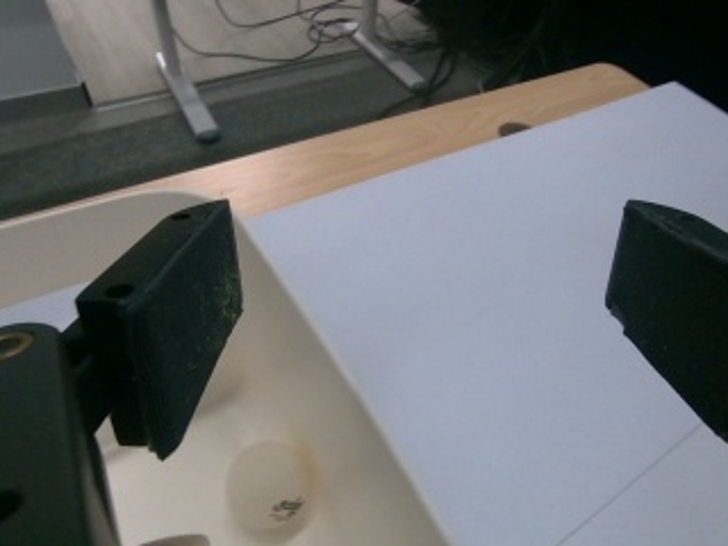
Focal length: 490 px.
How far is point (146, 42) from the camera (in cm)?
181.4
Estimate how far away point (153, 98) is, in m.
1.58
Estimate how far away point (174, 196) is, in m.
0.19
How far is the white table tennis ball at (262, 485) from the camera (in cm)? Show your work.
True size ≈ 4.0 cm
Edge pixels: (228, 485), (310, 485)
Size in the image = 310 - 228 = 82 px
Depth = focal length * true size / size in the image = 490 * 4.0 / 82 = 23.9 cm
